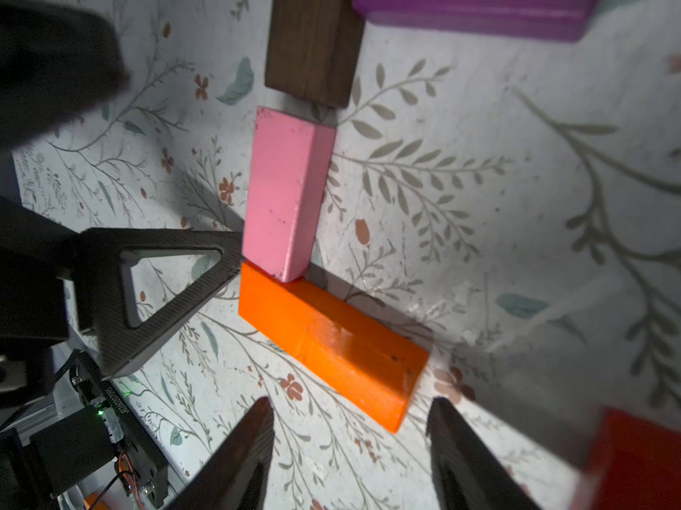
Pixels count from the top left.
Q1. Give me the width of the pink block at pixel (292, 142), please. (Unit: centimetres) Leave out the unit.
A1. 3.1

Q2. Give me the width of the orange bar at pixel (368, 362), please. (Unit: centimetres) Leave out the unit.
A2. 3.1

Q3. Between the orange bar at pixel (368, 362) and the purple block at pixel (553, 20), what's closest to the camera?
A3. purple block

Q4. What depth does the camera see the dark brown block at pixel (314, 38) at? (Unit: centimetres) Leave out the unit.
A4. 9.0

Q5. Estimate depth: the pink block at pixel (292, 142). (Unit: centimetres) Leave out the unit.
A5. 10.3

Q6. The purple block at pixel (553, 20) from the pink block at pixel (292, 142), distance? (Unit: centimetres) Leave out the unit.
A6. 7.8

